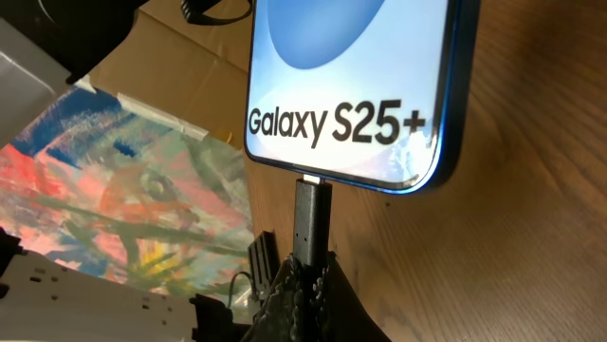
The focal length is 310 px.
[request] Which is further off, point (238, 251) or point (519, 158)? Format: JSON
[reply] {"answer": "point (238, 251)"}
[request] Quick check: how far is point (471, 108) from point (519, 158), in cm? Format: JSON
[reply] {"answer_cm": 8.6}
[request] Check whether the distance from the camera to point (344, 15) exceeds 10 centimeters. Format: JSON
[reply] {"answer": false}
